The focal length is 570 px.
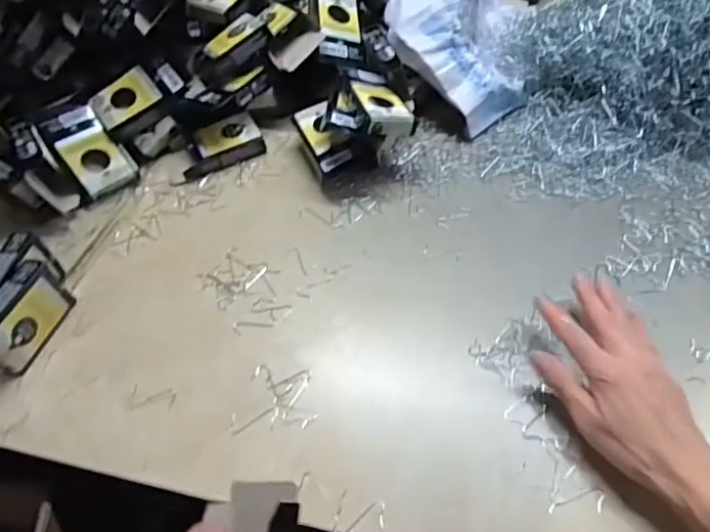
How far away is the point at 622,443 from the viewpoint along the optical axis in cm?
35.4

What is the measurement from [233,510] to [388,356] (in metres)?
0.152

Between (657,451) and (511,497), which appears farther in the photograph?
(511,497)

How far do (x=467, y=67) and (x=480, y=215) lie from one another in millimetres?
164

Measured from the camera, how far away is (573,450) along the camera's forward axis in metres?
0.393

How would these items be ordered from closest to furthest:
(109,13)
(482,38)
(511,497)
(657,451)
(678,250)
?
(657,451), (511,497), (678,250), (109,13), (482,38)

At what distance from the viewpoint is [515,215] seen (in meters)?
0.528

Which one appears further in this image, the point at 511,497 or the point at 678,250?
the point at 678,250

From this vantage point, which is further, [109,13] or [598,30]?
[109,13]

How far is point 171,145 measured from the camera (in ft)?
2.045

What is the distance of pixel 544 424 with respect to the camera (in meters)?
0.407

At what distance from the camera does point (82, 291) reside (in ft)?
1.748

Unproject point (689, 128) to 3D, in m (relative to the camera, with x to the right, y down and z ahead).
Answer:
(0.336, -0.138, 0.527)

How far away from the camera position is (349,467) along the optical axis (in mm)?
409

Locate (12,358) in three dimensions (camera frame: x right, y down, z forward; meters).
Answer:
(-0.260, 0.070, 0.477)

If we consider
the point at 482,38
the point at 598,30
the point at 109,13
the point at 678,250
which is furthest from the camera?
the point at 482,38

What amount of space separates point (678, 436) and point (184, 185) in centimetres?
49.2

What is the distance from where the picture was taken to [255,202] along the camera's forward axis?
1.882 feet

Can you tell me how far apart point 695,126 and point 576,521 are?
396mm

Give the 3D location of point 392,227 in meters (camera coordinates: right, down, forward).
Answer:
(0.037, -0.037, 0.534)

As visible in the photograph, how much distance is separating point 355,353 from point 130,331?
0.627ft

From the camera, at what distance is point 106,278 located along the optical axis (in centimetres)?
54.1

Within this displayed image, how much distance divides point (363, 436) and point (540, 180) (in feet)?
0.987
